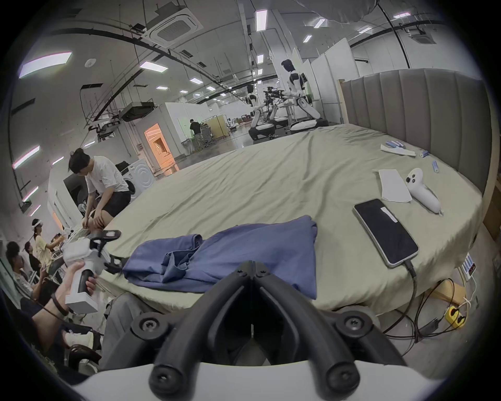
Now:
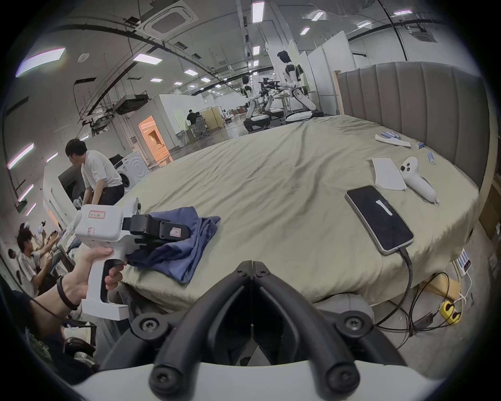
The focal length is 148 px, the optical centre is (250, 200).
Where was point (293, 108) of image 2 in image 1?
[298, 117]
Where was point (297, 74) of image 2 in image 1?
[301, 83]
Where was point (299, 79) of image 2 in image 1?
[303, 88]
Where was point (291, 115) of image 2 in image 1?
[296, 124]
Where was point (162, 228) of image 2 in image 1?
moved
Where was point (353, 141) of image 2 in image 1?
[359, 152]
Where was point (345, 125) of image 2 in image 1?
[350, 135]
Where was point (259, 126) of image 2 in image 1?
[264, 135]
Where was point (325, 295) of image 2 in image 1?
[334, 307]
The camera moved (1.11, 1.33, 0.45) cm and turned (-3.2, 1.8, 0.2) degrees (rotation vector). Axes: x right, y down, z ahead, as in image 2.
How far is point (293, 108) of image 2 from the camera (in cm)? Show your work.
Match in image 1: (298, 117)
Lens distortion: too large to triangulate
Depth by eye: about 429.1 cm
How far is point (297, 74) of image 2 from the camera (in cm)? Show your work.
Match in image 1: (301, 83)
Lens distortion: too large to triangulate
Depth by eye: about 176.8 cm
